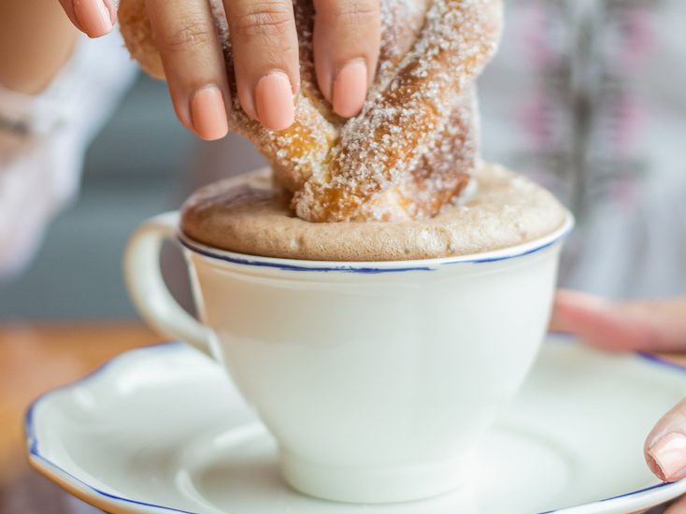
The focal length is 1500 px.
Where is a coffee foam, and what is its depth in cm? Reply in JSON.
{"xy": [369, 241], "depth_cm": 33.2}
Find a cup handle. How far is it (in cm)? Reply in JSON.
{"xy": [155, 284], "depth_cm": 42.4}
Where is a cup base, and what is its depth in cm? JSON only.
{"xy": [374, 479], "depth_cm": 36.6}
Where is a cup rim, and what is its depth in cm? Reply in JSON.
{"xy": [381, 266], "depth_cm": 32.7}
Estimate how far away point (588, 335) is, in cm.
45.6
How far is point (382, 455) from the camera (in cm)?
36.2
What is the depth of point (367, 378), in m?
0.348
